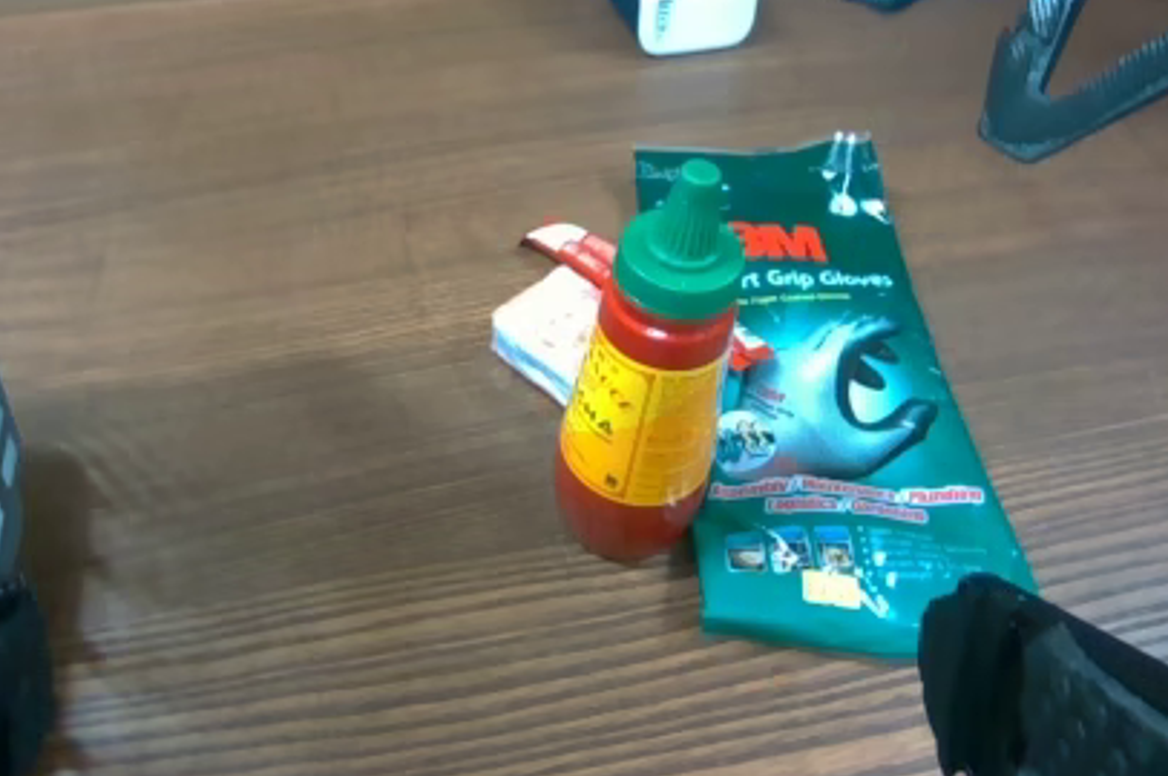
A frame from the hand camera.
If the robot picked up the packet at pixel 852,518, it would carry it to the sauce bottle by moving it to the left in the frame.
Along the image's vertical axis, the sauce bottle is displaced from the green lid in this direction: down.
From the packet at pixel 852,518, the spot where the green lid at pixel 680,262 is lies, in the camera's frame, 8.8 centimeters to the left, 10.1 centimeters up and 9.0 centimeters back.
